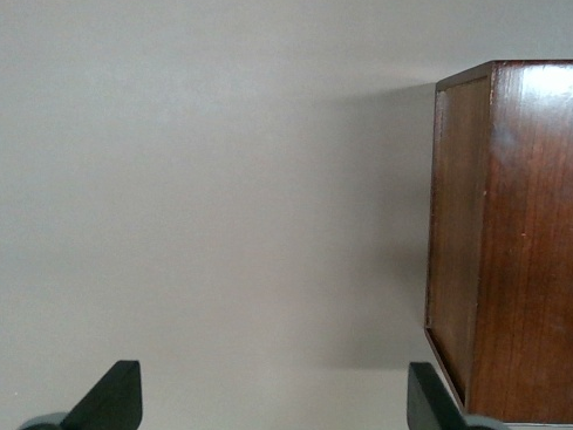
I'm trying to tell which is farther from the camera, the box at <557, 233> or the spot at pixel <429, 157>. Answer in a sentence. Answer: Out of the box at <557, 233> and the spot at pixel <429, 157>, the one further from the camera is the spot at pixel <429, 157>.
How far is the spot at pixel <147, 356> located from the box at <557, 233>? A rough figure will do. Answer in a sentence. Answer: A straight line from the spot at pixel <147, 356> to the box at <557, 233> would be 58cm long.
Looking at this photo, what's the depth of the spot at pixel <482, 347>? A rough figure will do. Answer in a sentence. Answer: Seen from the camera, the spot at pixel <482, 347> lies at a depth of 42cm.
